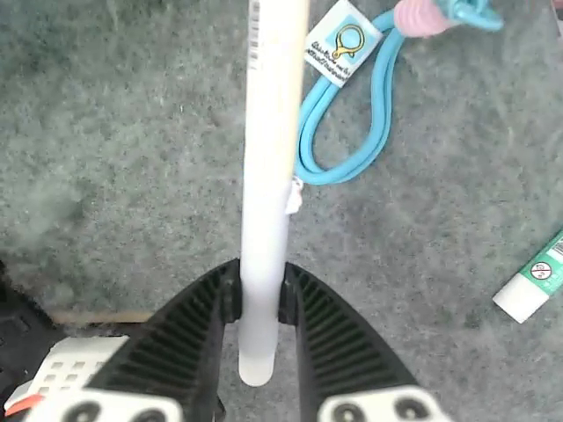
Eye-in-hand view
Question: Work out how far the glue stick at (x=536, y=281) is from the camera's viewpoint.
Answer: 0.222 meters

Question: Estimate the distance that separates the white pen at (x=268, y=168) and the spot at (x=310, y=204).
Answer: 0.110 meters

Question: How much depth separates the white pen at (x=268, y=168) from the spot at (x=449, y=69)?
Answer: 0.095 meters

